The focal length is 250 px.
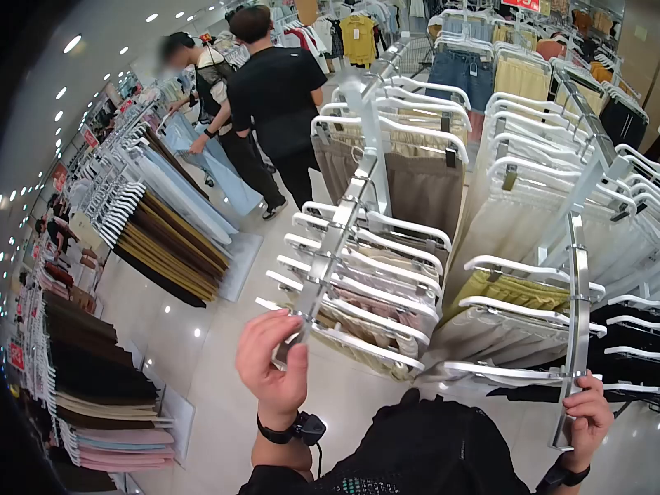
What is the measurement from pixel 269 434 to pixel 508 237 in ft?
2.06

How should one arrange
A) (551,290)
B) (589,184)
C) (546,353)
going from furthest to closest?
(546,353)
(551,290)
(589,184)

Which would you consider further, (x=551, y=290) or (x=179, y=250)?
(x=179, y=250)

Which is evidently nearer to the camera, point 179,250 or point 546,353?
point 546,353

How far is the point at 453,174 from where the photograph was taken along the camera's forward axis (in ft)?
1.45

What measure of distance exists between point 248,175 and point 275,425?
1730 mm

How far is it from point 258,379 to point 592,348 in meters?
0.67

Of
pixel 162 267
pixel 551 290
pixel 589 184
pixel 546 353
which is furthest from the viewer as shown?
pixel 162 267

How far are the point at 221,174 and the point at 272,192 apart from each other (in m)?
0.70

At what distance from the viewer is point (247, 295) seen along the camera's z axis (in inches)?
72.26

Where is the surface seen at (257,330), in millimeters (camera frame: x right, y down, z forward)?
(-84, 91, 267)

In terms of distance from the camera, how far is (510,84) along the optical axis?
1006 millimetres

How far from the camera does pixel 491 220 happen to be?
1.542 feet

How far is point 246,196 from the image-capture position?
1666 millimetres

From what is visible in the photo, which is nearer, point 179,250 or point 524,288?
point 524,288

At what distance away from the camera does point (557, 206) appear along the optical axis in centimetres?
34.8

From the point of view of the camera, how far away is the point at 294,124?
1.17 m

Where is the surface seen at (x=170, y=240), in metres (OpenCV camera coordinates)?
(-0.950, -0.046, 1.277)

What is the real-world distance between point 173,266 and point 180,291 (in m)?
0.22

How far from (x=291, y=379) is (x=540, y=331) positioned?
49.6cm

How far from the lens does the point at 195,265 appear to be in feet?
4.80

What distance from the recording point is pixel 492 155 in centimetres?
42.1

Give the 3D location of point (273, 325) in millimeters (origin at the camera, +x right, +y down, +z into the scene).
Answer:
(-64, 85, 266)
